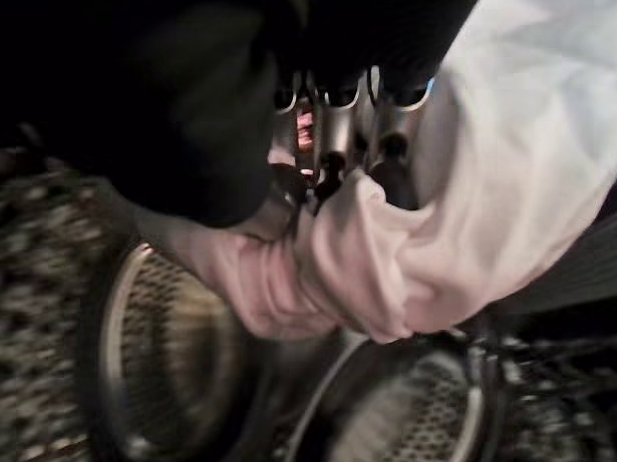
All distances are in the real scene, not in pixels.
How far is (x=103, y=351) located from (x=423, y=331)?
1.342 feet

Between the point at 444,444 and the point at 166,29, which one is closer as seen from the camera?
the point at 166,29

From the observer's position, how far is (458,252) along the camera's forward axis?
0.313 ft

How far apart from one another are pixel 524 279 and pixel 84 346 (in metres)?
0.437

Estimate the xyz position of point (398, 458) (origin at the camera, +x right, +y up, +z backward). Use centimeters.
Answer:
(12.9, -32.7, -44.5)

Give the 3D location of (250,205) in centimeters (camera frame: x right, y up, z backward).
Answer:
(-1.6, 0.7, -8.6)

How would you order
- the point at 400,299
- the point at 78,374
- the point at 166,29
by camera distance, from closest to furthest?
the point at 166,29 < the point at 400,299 < the point at 78,374

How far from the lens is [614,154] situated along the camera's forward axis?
0.102m

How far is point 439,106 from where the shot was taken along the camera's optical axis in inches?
4.11

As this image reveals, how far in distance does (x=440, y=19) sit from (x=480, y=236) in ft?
0.199

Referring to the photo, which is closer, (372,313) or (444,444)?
(372,313)

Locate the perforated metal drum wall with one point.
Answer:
(176, 374)

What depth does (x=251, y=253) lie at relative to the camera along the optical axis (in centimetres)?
10.7

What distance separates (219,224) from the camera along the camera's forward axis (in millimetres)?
91

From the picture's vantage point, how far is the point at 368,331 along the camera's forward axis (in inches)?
4.02

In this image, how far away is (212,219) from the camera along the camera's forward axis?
0.290ft

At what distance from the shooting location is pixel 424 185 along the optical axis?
0.322 ft

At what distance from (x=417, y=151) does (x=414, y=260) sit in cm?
3.4
